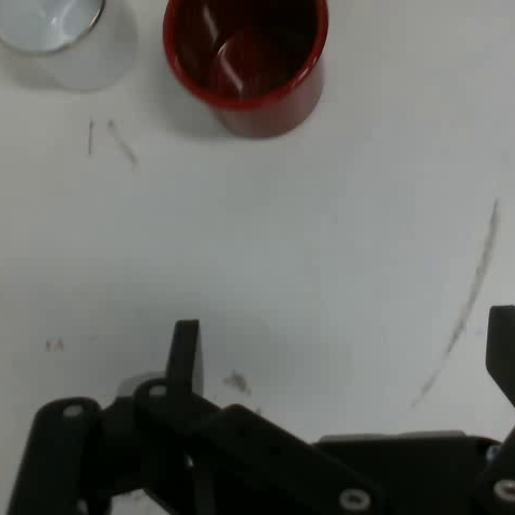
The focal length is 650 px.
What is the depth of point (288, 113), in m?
0.403
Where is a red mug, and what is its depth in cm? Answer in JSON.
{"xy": [246, 56], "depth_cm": 46.4}
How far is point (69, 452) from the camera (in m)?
0.114
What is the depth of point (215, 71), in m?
0.464
